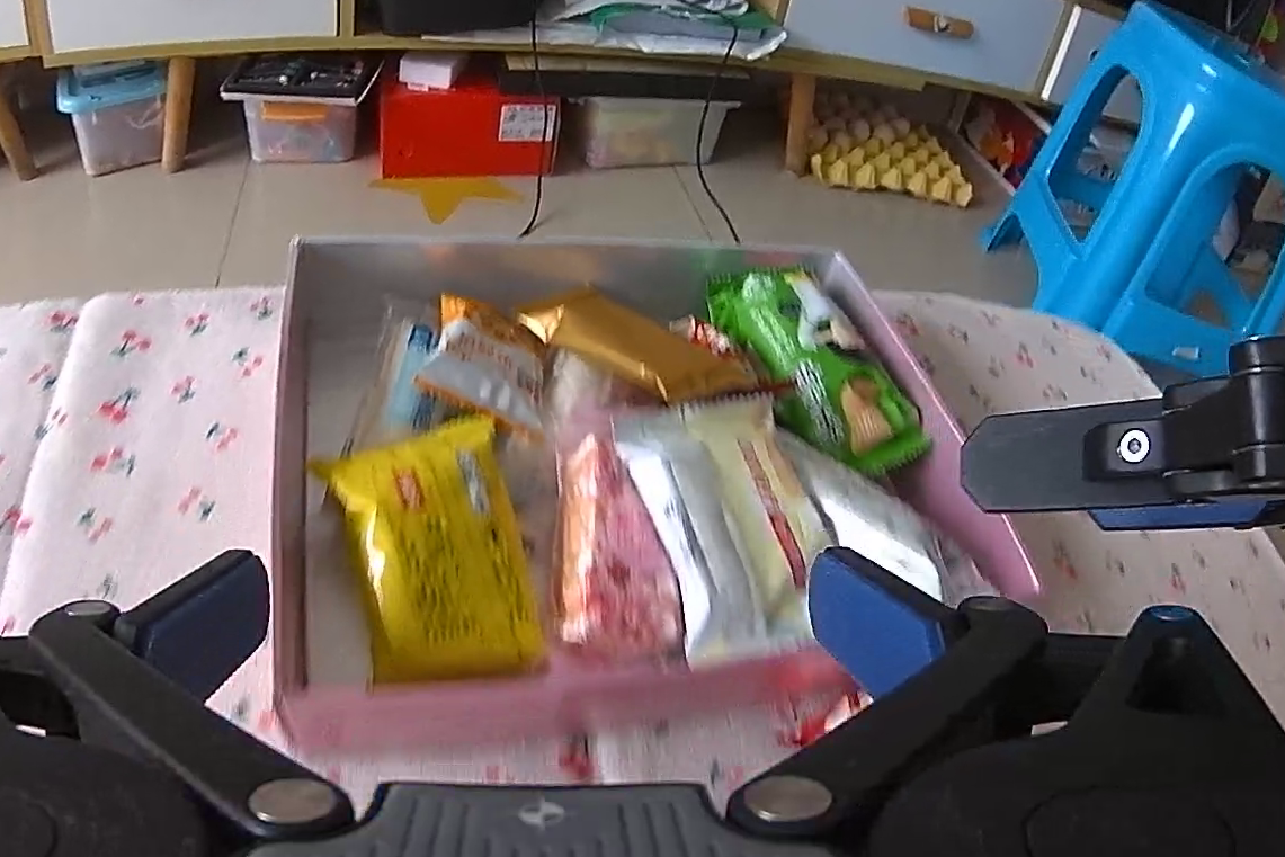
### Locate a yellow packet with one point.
(x=434, y=564)

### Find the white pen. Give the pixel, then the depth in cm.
This photo doesn't show any white pen.

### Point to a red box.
(x=467, y=125)

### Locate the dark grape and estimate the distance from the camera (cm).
I don't see any dark grape in this image.

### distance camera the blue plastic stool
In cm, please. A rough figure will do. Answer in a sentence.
The depth at the blue plastic stool is 71 centimeters.

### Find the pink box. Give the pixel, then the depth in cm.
(x=434, y=722), 21 centimeters

